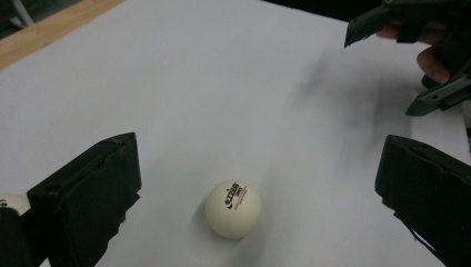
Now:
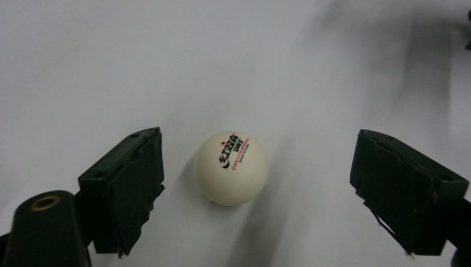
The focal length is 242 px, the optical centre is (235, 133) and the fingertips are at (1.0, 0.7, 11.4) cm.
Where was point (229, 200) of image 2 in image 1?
[231, 233]
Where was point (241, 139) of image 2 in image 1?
[241, 186]
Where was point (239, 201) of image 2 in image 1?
[240, 234]
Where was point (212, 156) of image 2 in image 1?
[219, 199]
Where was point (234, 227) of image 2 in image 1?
[236, 257]
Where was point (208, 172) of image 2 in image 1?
[216, 212]
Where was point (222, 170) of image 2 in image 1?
[227, 210]
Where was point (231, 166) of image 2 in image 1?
[233, 206]
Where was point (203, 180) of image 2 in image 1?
[212, 218]
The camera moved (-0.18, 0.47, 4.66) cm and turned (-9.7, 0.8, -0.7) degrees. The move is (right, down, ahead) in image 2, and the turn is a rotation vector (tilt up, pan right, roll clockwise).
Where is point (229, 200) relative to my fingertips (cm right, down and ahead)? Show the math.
Match in image 1: (231, 233)
Lens distortion: small, but the point shifts too little to triangulate reliably
Estimated depth ≈ 12.2 cm
Right of the camera = (x - centre x) · depth / focal length = (229 - 235) · 12.2 / 242 = -0.3 cm
Down from the camera = (y - centre y) · depth / focal length = (200 - 133) · 12.2 / 242 = 3.4 cm
From the fingertips = (right, down, depth) - fingertips = (-0.3, 3.4, 12.2) - (1.0, 0.7, 11.4) = (-1.3, 2.7, 0.8) cm
Between the fingers? no
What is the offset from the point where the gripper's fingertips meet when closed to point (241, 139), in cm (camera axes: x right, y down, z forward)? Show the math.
Match in image 1: (241, 186)
Lens distortion: small
Without the rotation = (241, 186) rotated by (9.7, -0.8, 0.7) degrees = (237, 144)
Shift in y = 144 - 139 = 5 px, too small to triangulate
Estimated depth ≈ 12.2 cm
Right of the camera = (x - centre x) · depth / focal length = (241 - 235) · 12.2 / 242 = 0.3 cm
Down from the camera = (y - centre y) · depth / focal length = (139 - 133) · 12.2 / 242 = 0.3 cm
From the fingertips = (right, down, depth) - fingertips = (0.3, 0.3, 12.2) - (1.0, 0.7, 11.4) = (-0.7, -0.4, 0.8) cm
Between the fingers? maybe
